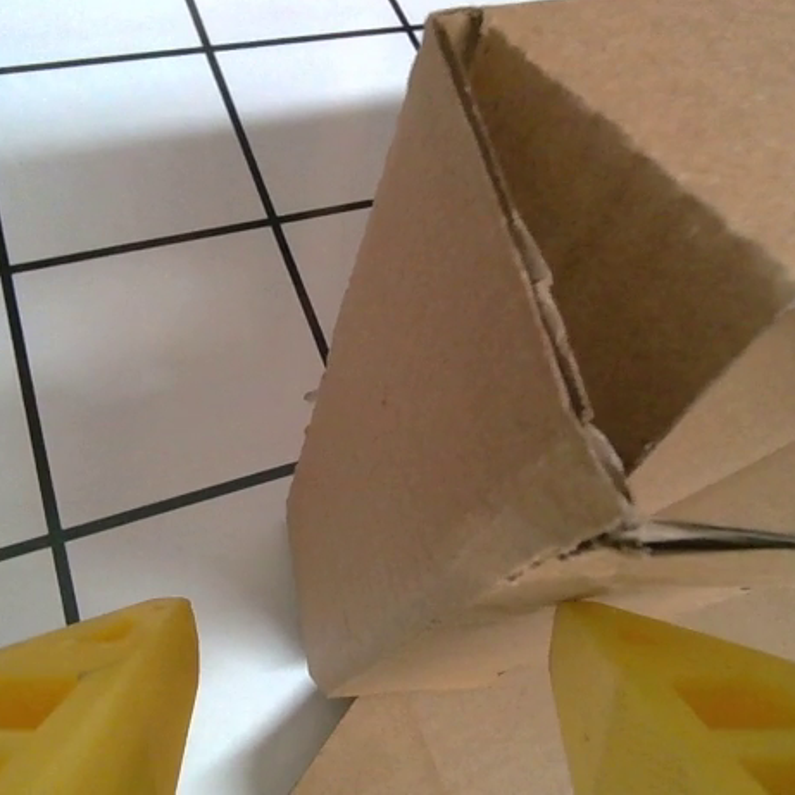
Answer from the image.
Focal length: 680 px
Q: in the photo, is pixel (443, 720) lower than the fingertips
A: Yes.
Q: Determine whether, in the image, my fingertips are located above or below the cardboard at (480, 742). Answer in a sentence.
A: In the image, the fingertips are above the cardboard at (480, 742).
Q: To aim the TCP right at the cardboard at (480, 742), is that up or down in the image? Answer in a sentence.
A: In the camera picture, the vertical way to aim at the cardboard at (480, 742) is down.
